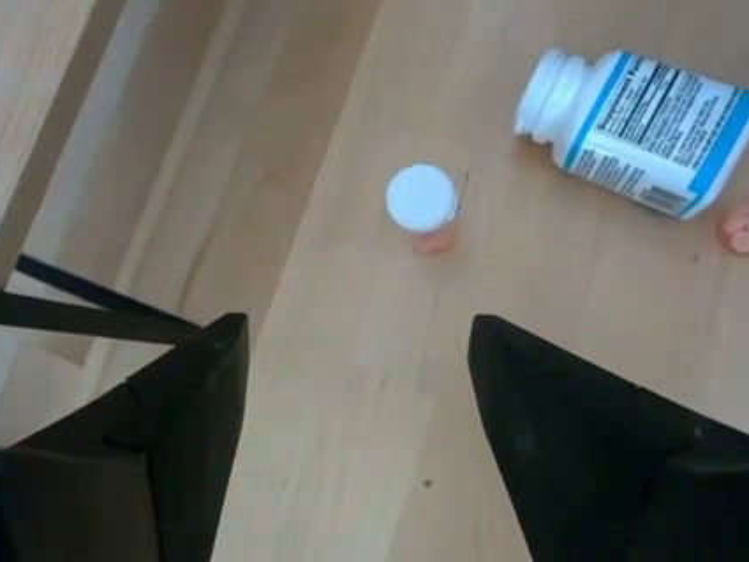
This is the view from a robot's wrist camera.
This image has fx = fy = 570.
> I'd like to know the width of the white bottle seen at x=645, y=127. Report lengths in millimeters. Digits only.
52
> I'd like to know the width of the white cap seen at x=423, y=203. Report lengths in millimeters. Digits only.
27
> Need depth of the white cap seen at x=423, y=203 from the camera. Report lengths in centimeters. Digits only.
21.9
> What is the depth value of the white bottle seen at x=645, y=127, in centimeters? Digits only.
22.2
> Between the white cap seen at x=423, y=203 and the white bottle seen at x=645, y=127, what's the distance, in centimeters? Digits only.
9.3
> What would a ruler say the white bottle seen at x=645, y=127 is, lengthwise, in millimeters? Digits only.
81
